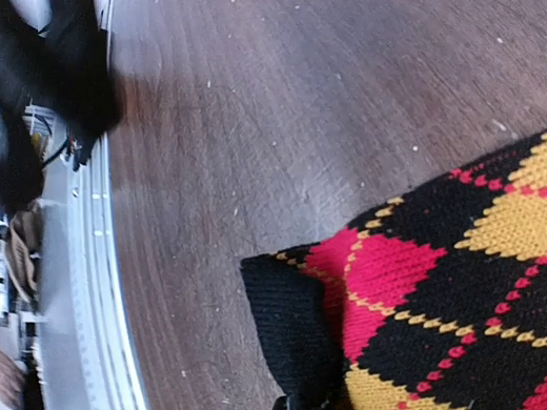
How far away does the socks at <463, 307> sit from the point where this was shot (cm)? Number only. 6.4
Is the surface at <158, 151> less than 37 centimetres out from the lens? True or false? True
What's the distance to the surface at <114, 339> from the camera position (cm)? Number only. 22.0
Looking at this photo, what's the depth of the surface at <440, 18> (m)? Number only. 0.082
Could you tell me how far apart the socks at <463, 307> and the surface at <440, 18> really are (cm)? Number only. 7.6
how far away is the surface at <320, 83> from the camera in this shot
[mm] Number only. 112
